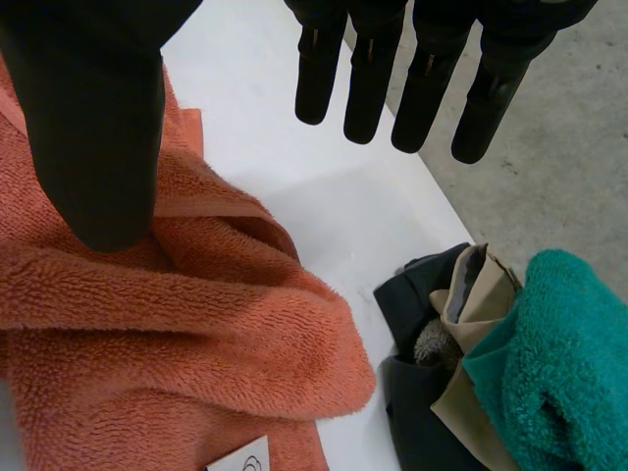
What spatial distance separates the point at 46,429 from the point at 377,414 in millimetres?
220

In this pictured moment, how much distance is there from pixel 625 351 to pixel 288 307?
0.20 metres

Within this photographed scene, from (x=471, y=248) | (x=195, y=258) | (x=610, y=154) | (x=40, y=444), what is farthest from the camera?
(x=610, y=154)

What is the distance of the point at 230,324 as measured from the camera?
157mm

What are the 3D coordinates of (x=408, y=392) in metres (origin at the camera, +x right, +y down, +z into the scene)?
(0.068, 0.111, 0.268)

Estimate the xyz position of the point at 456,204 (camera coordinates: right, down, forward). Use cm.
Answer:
(25.1, -4.7, 66.2)

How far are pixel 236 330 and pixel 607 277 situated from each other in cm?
64.1

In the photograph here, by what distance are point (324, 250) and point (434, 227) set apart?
266 millimetres

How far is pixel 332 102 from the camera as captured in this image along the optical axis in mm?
475

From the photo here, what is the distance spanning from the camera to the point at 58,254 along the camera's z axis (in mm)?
132

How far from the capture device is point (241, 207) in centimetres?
20.1

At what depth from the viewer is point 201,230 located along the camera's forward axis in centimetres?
18.9

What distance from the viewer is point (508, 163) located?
0.60 meters

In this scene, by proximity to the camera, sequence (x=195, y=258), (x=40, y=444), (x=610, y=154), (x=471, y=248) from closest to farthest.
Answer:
(x=40, y=444) < (x=195, y=258) < (x=471, y=248) < (x=610, y=154)

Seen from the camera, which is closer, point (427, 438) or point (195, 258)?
point (195, 258)

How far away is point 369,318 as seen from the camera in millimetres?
330

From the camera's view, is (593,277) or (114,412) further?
(593,277)

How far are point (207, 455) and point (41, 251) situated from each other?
107mm

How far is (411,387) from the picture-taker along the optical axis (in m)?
0.27

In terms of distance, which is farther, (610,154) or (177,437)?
(610,154)

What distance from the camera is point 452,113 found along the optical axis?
2.025 feet

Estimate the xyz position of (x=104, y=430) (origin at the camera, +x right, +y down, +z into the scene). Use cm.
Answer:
(-7.0, 6.8, 13.1)

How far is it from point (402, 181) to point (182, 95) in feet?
1.07
